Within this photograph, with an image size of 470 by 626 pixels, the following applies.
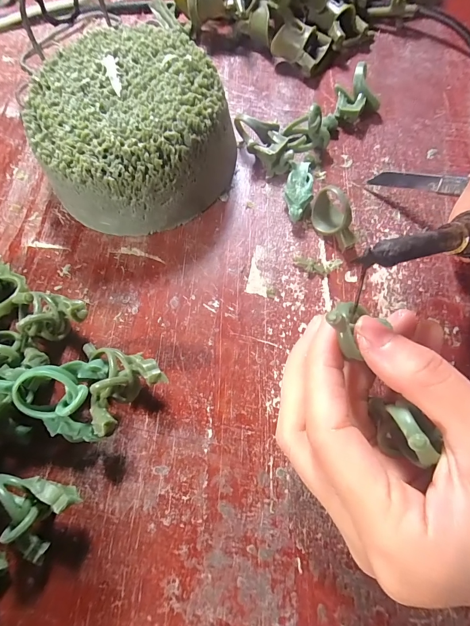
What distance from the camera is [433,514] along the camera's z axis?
9.1 centimetres

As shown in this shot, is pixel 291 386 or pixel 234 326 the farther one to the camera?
pixel 234 326

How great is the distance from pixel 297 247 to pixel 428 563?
0.142 m

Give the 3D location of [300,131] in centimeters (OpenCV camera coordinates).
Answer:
(4.0, -11.3, 20.2)

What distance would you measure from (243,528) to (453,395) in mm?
102

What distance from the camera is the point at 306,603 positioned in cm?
13.3

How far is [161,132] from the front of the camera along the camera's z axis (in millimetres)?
152

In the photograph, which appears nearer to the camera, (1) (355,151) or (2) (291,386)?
(2) (291,386)

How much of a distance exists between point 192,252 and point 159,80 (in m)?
0.086

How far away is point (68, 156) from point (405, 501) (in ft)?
0.626

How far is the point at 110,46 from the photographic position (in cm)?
16.8

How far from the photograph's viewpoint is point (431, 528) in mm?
88

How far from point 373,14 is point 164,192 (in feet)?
0.675

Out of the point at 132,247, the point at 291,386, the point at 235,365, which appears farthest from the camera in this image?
the point at 132,247

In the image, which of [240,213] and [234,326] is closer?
[234,326]

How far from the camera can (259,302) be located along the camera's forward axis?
17.3 centimetres

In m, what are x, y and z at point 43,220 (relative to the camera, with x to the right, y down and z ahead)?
(-0.113, -0.055, 0.193)

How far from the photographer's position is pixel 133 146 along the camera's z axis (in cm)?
15.0

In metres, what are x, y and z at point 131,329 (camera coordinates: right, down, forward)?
(-0.054, 0.009, 0.171)

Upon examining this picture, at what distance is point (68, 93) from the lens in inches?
6.39

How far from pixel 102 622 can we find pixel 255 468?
8.5 cm

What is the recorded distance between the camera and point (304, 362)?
12.7 centimetres

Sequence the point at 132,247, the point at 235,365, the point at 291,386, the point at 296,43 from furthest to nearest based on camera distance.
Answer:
the point at 296,43
the point at 132,247
the point at 235,365
the point at 291,386
